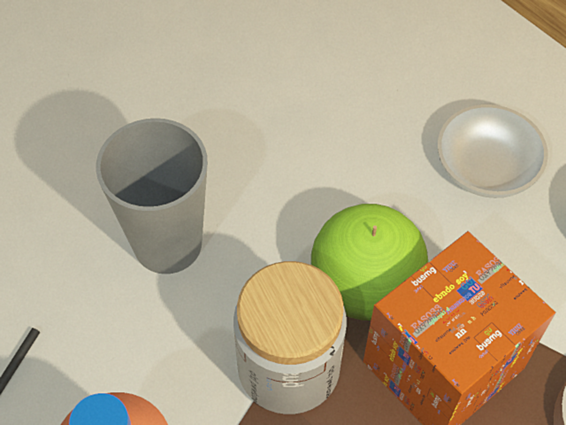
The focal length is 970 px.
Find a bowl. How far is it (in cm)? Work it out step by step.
Position in the image: (492, 150)
Endpoints: (438, 151), (546, 151)
Size in pixels = 546 - 438 = 108 px
Real size ≈ 8.4 cm
Distance = focal length · real size / size in pixels = 970 · 8.4 / 108 = 75.4 cm
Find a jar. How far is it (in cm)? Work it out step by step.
Position in the image: (289, 336)
Endpoints: (234, 337), (344, 337)
Size in pixels = 344 - 234 = 110 px
Real size ≈ 6.8 cm
Distance = focal length · real size / size in pixels = 970 · 6.8 / 110 = 60.0 cm
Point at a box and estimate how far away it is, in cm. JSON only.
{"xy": [455, 333], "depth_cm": 59.1}
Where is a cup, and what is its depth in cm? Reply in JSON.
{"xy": [156, 179], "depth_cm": 70.4}
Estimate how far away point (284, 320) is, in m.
0.589
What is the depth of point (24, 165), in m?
0.767
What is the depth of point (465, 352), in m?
0.585
